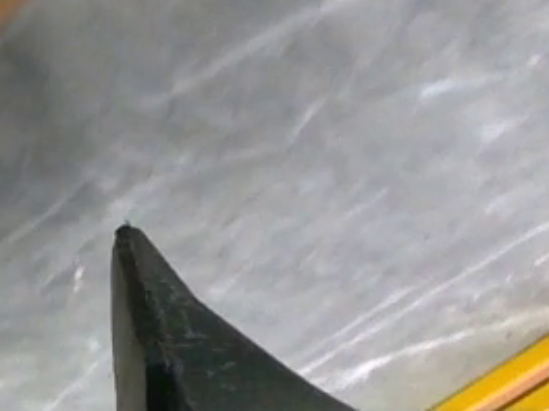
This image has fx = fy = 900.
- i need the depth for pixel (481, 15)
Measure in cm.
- roughly 16.8 centimeters
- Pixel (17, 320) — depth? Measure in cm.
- roughly 17.2 centimeters
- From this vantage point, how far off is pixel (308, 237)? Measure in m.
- roughly 0.204 meters
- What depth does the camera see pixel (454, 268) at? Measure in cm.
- roughly 26.1 centimeters
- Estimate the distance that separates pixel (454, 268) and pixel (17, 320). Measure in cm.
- roughly 13.2 centimeters
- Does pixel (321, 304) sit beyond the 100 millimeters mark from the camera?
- yes
